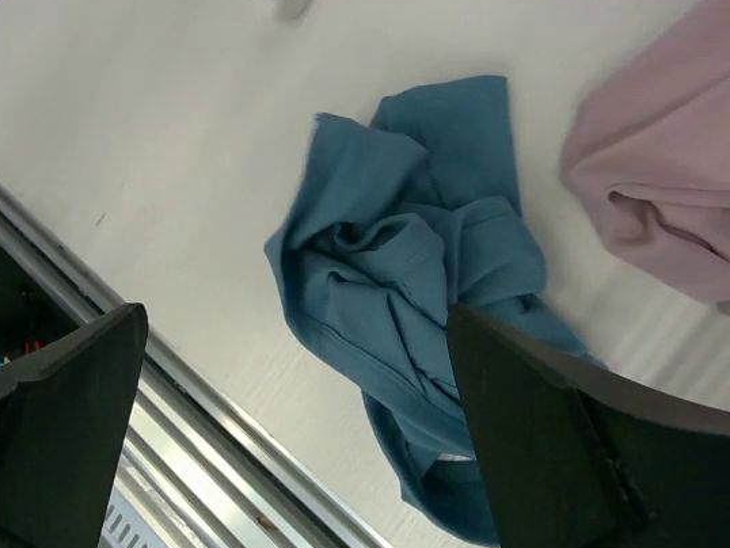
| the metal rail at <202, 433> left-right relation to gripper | left |
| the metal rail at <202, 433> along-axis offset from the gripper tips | 0.076 m |
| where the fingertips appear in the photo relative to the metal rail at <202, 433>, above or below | above |
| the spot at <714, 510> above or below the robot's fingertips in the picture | below |
